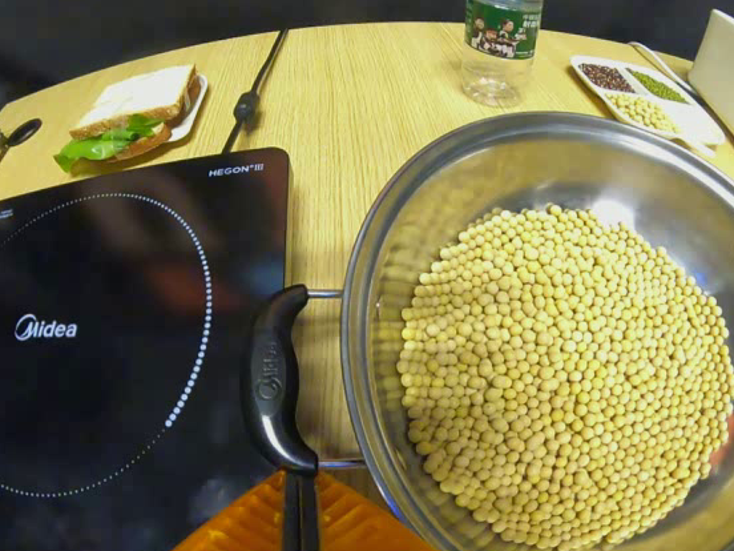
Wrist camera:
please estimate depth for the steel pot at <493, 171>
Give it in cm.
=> approximately 23.0 centimetres
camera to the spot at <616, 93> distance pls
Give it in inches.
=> approximately 13.6 inches
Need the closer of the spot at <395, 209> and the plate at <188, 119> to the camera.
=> the spot at <395, 209>
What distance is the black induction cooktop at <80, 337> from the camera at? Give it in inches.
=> approximately 6.8 inches
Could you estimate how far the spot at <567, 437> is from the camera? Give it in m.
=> approximately 0.182 metres
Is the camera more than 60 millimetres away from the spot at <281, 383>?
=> yes
